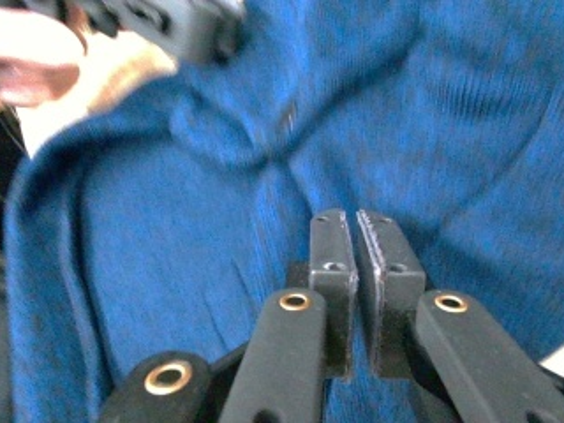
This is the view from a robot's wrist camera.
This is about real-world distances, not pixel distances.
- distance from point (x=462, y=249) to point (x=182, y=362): 0.09 m.
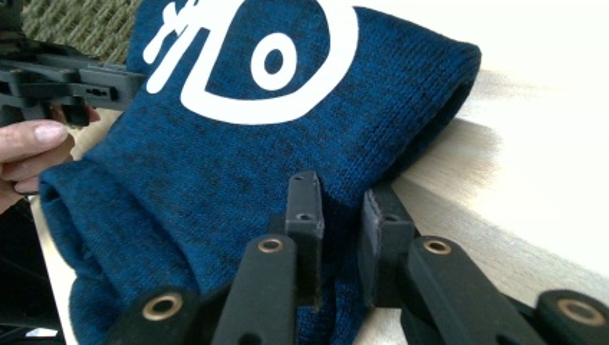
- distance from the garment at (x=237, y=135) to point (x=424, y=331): 0.10 m.
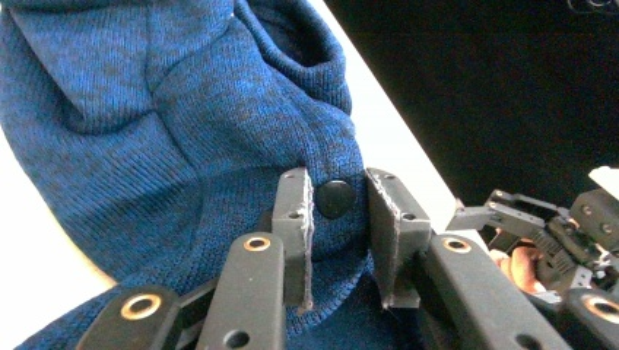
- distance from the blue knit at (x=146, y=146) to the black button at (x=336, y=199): 0.10 m.
